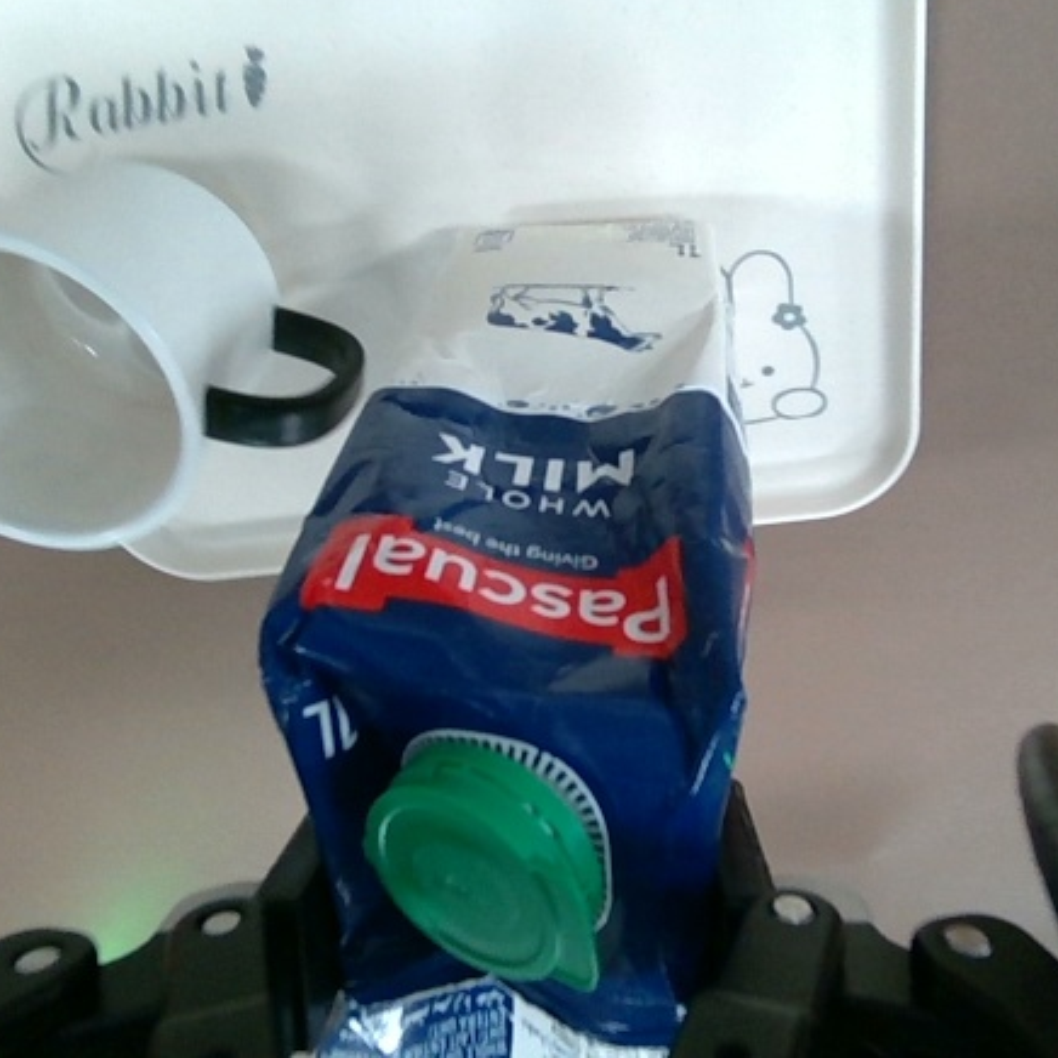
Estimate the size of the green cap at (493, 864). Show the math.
True span ≈ 3.3 cm
Edges: (392, 784), (596, 945)
Span in pixels = √((596 − 392)² + (945 − 784)²) = 260 px
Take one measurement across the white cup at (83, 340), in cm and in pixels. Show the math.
True span ≈ 8.9 cm
Edges: (6, 202), (177, 506)
Span in pixels = √((177 − 6)² + (506 − 202)²) = 349 px
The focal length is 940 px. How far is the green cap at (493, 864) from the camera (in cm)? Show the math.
Distance from the camera = focal length × true span ÷ span in pixels = 940 × 3.3 ÷ 260 = 11.9 cm
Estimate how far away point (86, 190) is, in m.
0.258
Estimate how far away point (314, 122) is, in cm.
28.2
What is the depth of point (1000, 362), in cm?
31.8
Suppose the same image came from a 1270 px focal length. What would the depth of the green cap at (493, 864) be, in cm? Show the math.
Distance from the camera = focal length × true span ÷ span in pixels = 1270 × 3.3 ÷ 260 = 16.1 cm
